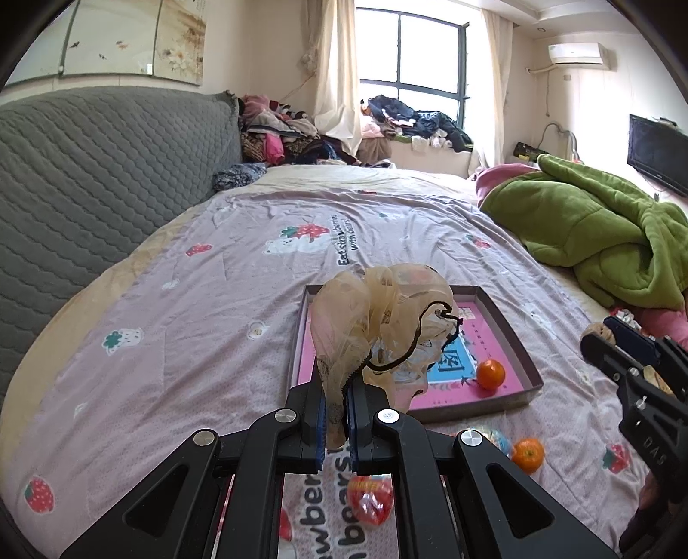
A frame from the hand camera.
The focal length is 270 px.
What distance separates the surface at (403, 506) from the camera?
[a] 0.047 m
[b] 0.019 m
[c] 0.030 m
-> a
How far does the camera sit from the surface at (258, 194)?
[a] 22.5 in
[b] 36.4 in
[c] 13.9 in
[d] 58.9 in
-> b
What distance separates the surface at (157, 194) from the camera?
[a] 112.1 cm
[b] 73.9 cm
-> b
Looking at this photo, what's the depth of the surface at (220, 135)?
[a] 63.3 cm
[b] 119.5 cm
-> b
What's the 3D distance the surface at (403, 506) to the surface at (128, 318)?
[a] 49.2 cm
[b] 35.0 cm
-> a
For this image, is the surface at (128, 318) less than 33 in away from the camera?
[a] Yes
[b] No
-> a
